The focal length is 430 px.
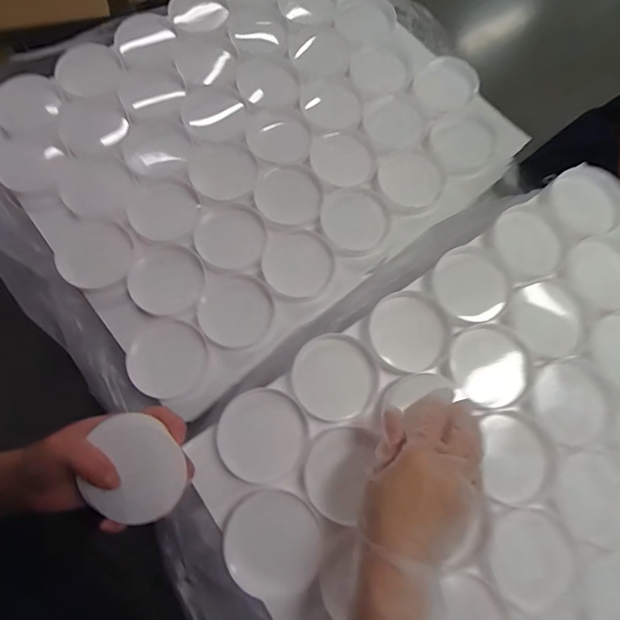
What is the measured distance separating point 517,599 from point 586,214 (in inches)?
14.35

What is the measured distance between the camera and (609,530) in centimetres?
36.9

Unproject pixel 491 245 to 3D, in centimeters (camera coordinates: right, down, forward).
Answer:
(18.3, -6.5, 43.1)

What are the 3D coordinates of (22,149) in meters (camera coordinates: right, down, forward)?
(-0.319, -0.178, 0.477)

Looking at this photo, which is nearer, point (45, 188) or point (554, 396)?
point (554, 396)

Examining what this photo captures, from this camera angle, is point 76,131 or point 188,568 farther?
point 76,131

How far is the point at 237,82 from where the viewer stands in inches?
21.21

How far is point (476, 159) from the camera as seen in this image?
19.61 inches

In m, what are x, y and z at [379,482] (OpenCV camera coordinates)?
(0.049, 0.121, 0.302)

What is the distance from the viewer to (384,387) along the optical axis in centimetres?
39.2

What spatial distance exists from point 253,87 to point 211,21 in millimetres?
137

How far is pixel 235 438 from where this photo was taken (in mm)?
373

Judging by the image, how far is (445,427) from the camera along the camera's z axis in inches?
12.86

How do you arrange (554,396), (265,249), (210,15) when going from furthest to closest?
(210,15), (265,249), (554,396)

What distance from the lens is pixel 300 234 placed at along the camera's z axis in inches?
18.66

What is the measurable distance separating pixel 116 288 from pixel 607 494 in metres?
0.506

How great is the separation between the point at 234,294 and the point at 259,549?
0.238 metres

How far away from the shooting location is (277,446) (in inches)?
14.66

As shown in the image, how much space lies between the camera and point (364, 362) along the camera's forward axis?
1.314ft

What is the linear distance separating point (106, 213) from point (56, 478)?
273 mm

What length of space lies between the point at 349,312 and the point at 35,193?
364 mm

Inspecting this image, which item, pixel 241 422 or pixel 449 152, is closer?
pixel 241 422

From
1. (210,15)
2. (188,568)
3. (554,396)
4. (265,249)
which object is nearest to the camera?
(188,568)
